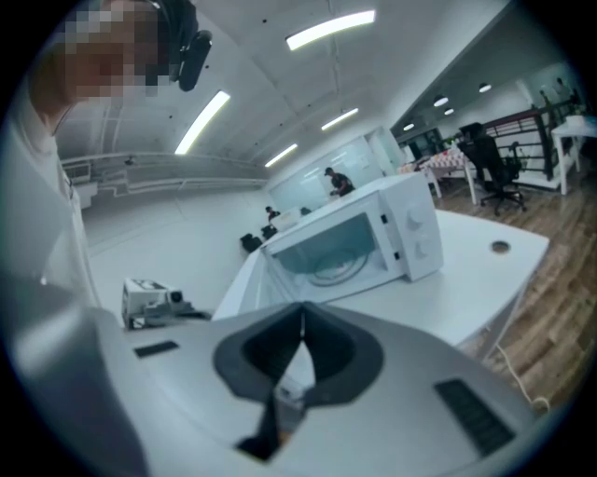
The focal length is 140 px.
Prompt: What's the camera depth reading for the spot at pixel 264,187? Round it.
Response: 5.6 metres

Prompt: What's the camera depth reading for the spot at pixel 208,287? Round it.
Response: 2.5 metres

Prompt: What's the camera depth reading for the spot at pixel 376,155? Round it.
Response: 4.2 metres

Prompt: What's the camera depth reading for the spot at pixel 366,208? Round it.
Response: 0.3 metres

